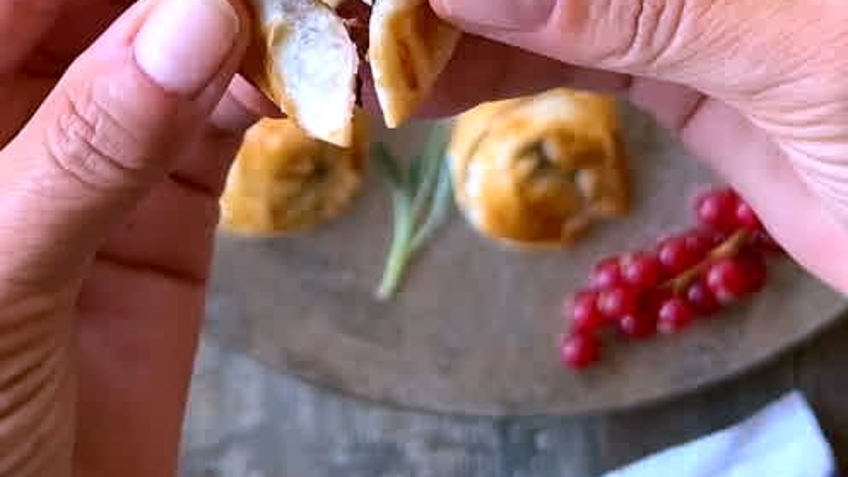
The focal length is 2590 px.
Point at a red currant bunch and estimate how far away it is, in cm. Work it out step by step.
Pixel: (669, 279)
Edge pixels: (561, 346), (761, 226)
Apparent span = √((761 - 561)² + (346 - 226)²) = 233 px
Actual span ≈ 6.1 cm
Distance from the camera = focal length × actual span / apparent span = 2590 × 6.1 / 233 = 67.8 cm
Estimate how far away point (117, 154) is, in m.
0.51
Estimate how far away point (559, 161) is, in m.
0.68
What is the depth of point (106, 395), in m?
0.58
